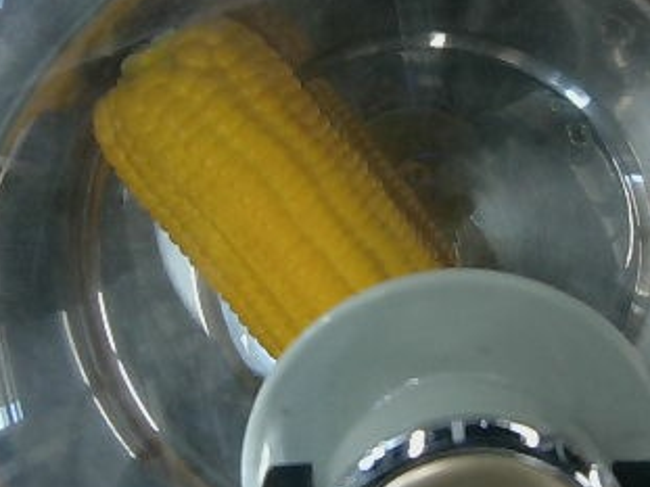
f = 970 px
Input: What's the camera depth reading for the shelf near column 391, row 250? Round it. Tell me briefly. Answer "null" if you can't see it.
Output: null
Input: Let me know the depth of the corn near column 260, row 193. Round it. Tell me briefly. Answer "null" if you can't see it.
Output: 0.23m or so.
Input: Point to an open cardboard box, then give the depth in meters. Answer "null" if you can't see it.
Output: null
